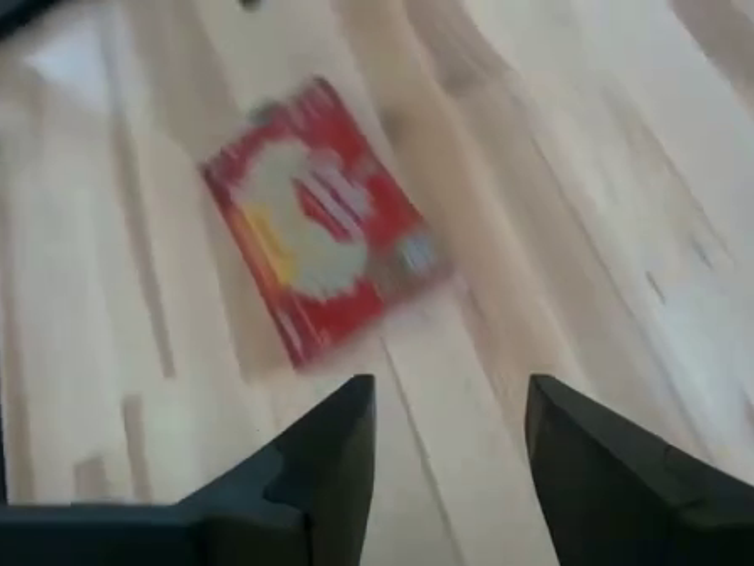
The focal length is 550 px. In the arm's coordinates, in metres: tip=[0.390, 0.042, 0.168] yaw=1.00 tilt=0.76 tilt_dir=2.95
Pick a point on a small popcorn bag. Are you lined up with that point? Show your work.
Small popcorn bag: at (335, 241)
Going straight down, the gripper lands at: (532, 451)
Error right in the image: about -0.100 m
Error up in the image: about 0.119 m
Image right, in the arm's axes = (cos(yaw), sin(yaw)) = (cos(1.00), sin(1.00)) = (0.540, 0.841)
Image up, in the arm's axes = (-sin(yaw), cos(yaw)) = (-0.841, 0.540)
Move = error right * image right + error up * image up = -0.100 * (0.540, 0.841) + 0.119 * (-0.841, 0.540) = (-0.154, -0.020) m
Target = tip + move = (0.390, 0.042) + (-0.154, -0.020) = (0.236, 0.022) m
Length of the move = sqrt((-0.154)^2 + (-0.020)^2) = 0.155 m
Lined up (within 0.02 m)? 0.155 >= 0.02, so no
